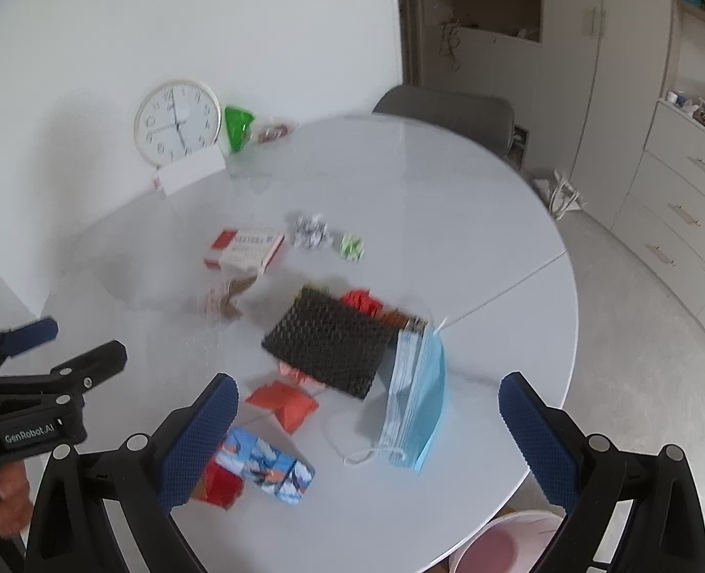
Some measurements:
<question>How far does the spot at pixel (158, 284) lie from the point of view of this shot?</question>
<answer>528 millimeters</answer>
<question>What's the distance from my viewpoint to the round white table at (471, 217)? If something is missing from the image, reply "NOT_FOUND".</question>
<answer>538 millimeters</answer>
